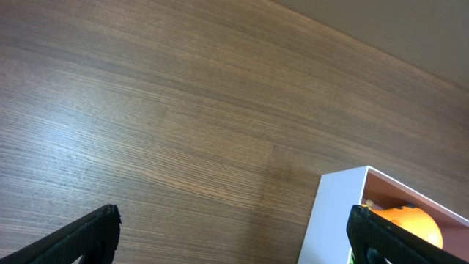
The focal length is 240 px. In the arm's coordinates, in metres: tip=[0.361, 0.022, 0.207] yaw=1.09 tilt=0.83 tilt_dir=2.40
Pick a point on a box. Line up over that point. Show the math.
Box: pixel (350, 186)
Spot straight below the gripper: (185, 215)
Error right in the image ≈ 0.193 m
Error up in the image ≈ 0.035 m
Image right, in the arm's axes = (cos(yaw), sin(yaw)) = (cos(1.09), sin(1.09)) = (0.462, 0.887)
Image up, in the arm's axes = (-sin(yaw), cos(yaw)) = (-0.887, 0.462)
Move = error right × image right + error up × image up = 0.193 × (0.462, 0.887) + 0.035 × (-0.887, 0.462) = (0.058, 0.187) m
Target = tip + move = (0.361, 0.022) + (0.058, 0.187) = (0.419, 0.209) m
Distance to move = √(0.058² + 0.187²) = 0.196 m
Already lined up (within 0.02 m)? 0.196 ≥ 0.02, so no
